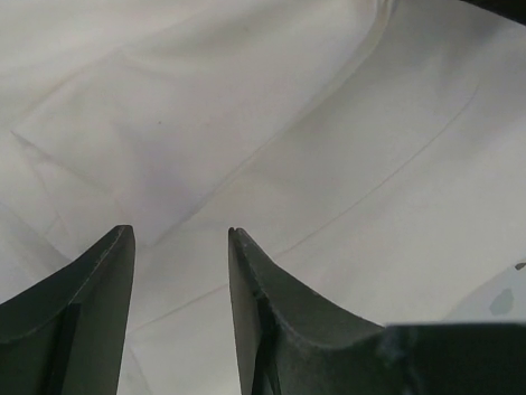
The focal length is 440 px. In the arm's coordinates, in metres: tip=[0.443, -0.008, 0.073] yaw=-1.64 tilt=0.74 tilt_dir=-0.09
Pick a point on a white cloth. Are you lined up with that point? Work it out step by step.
White cloth: pixel (203, 75)
Going straight down, the gripper lands at: (183, 201)
Offset right in the picture ≈ 0.009 m
Offset up in the picture ≈ 0.060 m
Picture right, in the arm's axes = (cos(yaw), sin(yaw)) = (cos(-1.64), sin(-1.64)) = (-0.069, -0.998)
Picture up, in the arm's axes = (-sin(yaw), cos(yaw)) = (0.998, -0.069)
Move = offset right · picture right + offset up · picture up = 0.009 · (-0.069, -0.998) + 0.060 · (0.998, -0.069) = (0.059, -0.013) m
Target = tip + move = (0.443, -0.008) + (0.059, -0.013) = (0.502, -0.021) m
Distance to move = √(0.059² + (-0.013)²) = 0.060 m
Lined up (within 0.02 m)? 0.060 ≥ 0.02, so no
